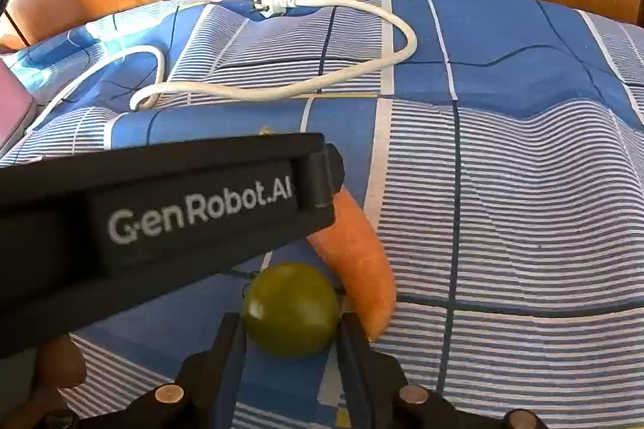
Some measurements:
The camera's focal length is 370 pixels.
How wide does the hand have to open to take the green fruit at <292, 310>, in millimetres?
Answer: ~31 millimeters
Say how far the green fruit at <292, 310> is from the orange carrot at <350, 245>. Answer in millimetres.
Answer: ~33 millimeters
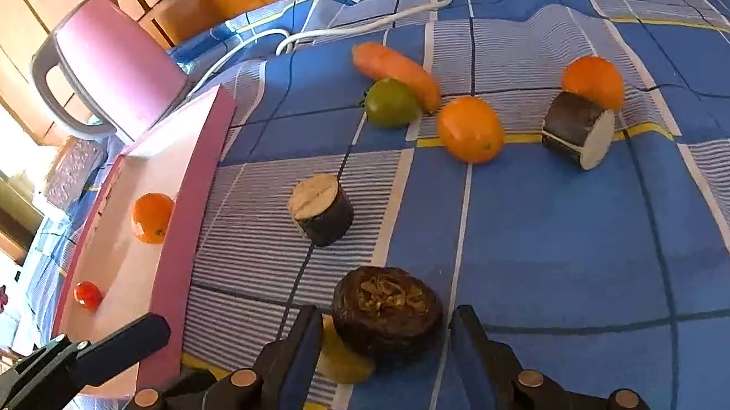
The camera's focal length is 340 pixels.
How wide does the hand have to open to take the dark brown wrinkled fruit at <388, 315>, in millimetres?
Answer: ~38 millimeters
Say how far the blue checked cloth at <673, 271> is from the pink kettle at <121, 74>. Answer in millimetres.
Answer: ~572 millimeters
